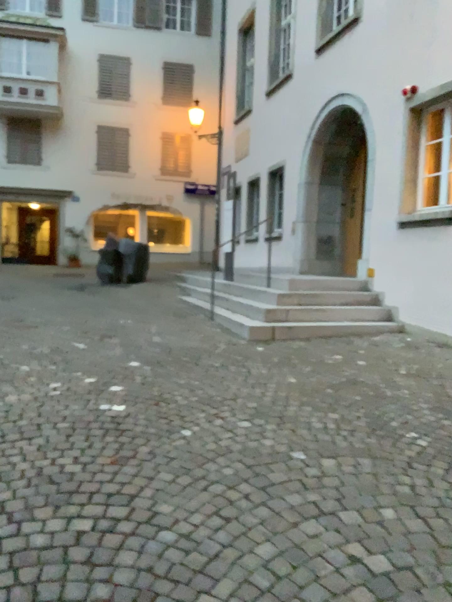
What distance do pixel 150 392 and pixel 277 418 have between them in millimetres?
1048

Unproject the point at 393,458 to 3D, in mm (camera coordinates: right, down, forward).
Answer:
(974, 952, 2934)

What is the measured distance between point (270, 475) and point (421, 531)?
0.79m

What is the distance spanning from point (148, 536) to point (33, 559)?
18.3 inches

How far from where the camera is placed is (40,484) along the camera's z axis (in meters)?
2.56

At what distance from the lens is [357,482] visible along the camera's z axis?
265cm

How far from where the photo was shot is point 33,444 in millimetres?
3006

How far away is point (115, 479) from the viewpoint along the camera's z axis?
2.62 metres

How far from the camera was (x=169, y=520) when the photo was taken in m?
2.30

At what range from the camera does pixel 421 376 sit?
4469 millimetres

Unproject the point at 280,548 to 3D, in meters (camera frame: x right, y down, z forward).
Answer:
(0.23, 1.06, 2.12)

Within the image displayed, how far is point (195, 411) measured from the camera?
3594 mm

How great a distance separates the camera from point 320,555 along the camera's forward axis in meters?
2.08

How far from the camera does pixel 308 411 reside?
3.63 metres

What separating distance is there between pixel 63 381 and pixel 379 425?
2.48 m

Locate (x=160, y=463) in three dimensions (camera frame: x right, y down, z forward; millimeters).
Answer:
(-361, 939, 2814)
